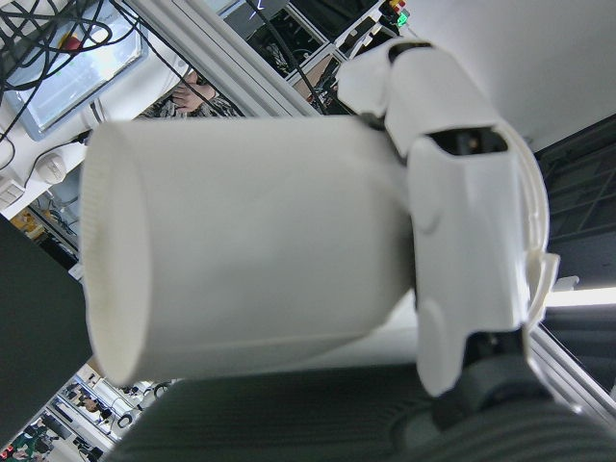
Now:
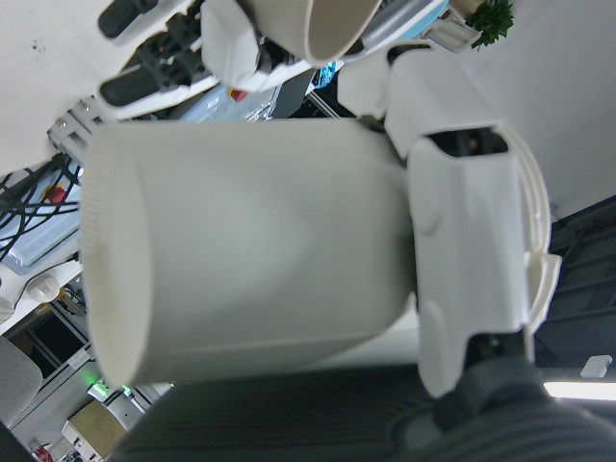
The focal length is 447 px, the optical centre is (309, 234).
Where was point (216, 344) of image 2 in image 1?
moved
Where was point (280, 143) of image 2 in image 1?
moved
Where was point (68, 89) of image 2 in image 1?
out of view
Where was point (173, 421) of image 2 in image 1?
on the gripper
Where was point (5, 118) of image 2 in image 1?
out of view
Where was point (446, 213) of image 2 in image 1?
moved
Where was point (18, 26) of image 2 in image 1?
out of view
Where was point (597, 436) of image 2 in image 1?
on the gripper
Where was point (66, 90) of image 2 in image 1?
out of view
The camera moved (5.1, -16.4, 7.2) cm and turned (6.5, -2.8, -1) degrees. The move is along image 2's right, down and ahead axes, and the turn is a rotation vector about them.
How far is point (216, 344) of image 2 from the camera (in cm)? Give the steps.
Same point in image 1: it moved, so can't triangulate
Depth by eye ~ 9.1 cm
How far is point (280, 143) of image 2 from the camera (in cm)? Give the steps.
Same point in image 1: it moved, so can't triangulate
Depth by eye ~ 9.8 cm
